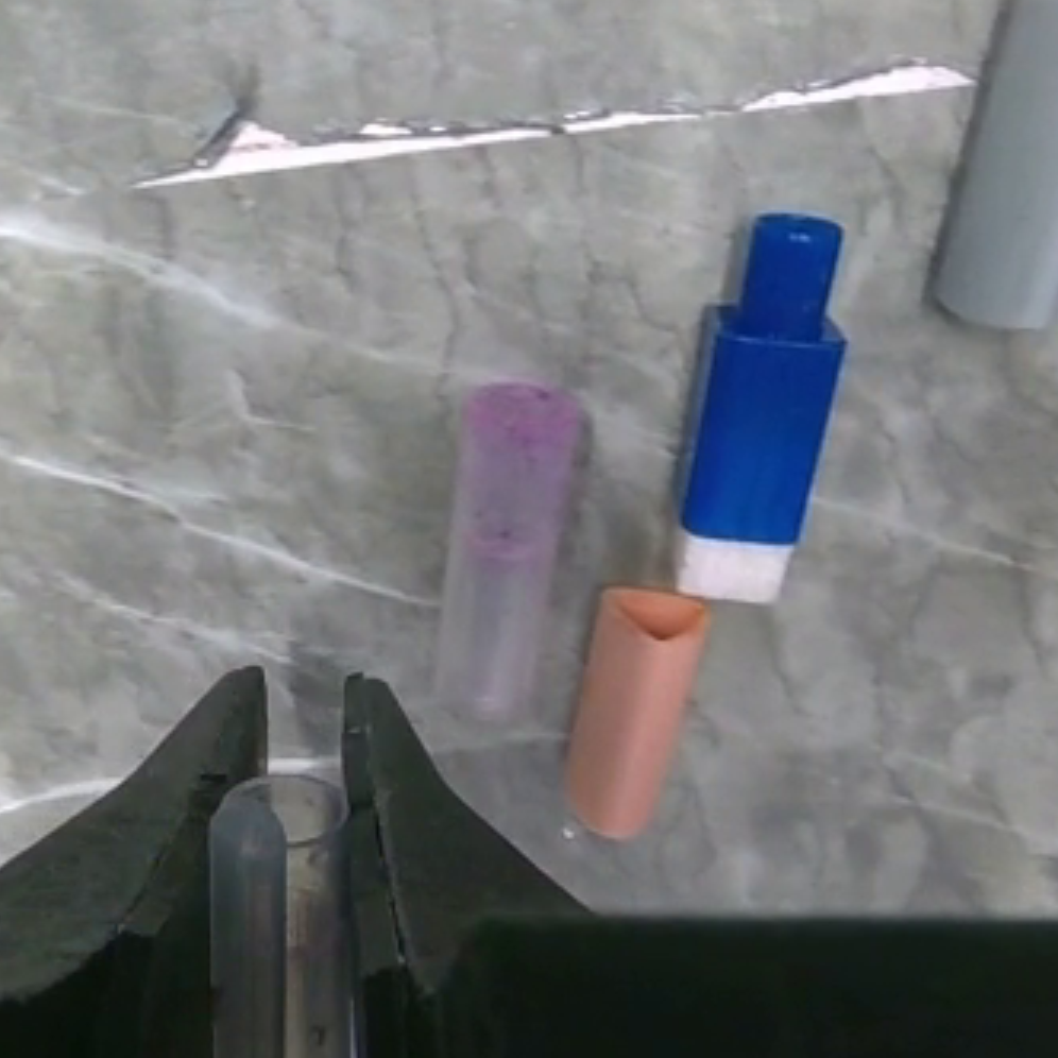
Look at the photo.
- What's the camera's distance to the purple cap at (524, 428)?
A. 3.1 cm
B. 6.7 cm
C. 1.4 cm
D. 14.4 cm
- D. 14.4 cm
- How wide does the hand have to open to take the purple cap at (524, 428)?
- 1.3 cm
